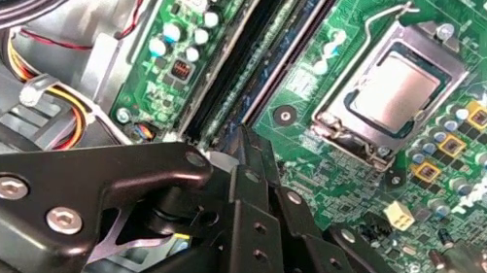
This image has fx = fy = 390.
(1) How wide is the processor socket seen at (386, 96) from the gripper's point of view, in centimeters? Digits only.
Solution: 6.6
